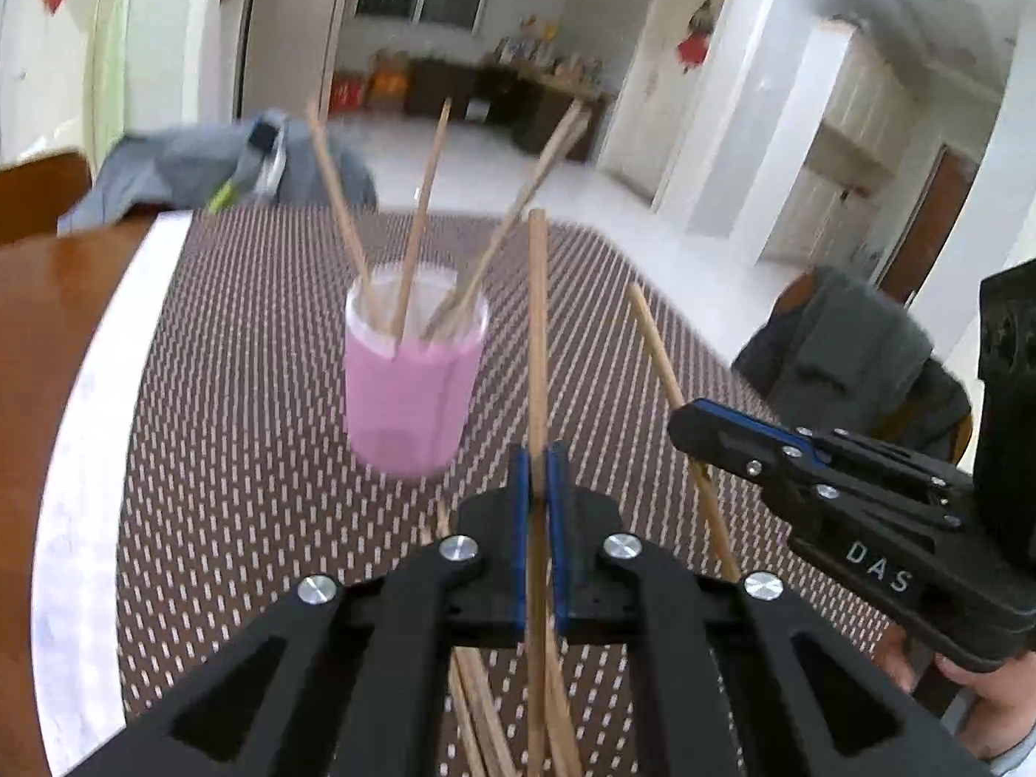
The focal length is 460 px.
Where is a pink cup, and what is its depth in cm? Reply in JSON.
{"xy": [407, 401], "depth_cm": 22.9}
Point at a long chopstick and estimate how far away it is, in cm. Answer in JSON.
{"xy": [366, 284], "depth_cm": 24.1}
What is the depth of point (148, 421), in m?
0.232
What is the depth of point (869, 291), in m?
0.611
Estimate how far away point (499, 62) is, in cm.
385.0
